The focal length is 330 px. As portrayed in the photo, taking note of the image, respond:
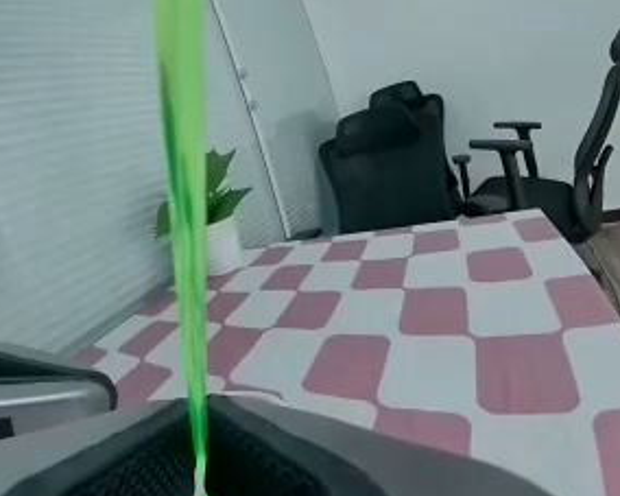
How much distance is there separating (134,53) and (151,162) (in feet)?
0.84

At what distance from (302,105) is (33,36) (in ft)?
3.74

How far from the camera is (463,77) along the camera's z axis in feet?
5.97

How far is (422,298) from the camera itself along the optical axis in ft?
1.21

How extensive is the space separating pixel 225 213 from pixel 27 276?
333 mm

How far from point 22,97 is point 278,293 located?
510 mm

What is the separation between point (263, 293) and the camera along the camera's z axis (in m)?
0.47

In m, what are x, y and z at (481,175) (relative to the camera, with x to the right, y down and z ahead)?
(1.051, -0.416, 2.002)

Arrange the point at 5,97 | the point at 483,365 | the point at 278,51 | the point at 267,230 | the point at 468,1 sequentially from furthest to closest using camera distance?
the point at 468,1, the point at 278,51, the point at 267,230, the point at 5,97, the point at 483,365

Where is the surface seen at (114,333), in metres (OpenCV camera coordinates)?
(-0.293, 0.138, 0.442)

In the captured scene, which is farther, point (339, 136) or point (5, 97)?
point (339, 136)

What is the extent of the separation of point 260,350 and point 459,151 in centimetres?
201.9

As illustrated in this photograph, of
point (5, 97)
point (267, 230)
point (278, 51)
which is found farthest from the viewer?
point (278, 51)

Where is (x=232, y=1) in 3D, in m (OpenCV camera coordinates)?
(-0.222, -0.872, 0.980)

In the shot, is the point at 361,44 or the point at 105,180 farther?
the point at 361,44

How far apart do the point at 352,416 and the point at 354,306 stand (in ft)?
0.51

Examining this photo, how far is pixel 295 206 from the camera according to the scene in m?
1.20

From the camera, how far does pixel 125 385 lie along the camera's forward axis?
311 millimetres

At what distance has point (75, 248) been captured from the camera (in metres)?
0.45

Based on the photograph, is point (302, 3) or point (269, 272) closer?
point (269, 272)

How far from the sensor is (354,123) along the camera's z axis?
1.33 meters

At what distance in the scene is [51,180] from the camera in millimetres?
410

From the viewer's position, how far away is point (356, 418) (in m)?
0.24
